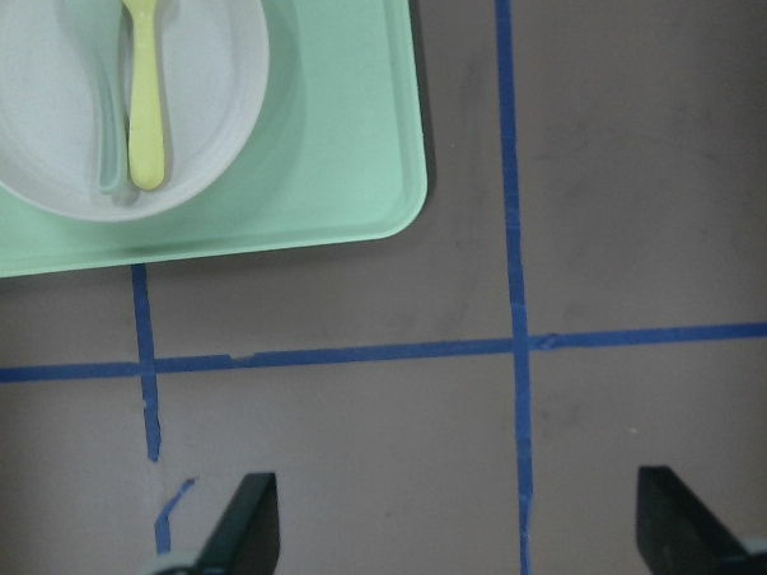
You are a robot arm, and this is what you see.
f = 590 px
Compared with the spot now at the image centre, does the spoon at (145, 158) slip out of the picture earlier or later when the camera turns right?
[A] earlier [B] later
[A]
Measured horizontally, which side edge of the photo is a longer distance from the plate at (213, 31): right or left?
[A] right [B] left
[A]
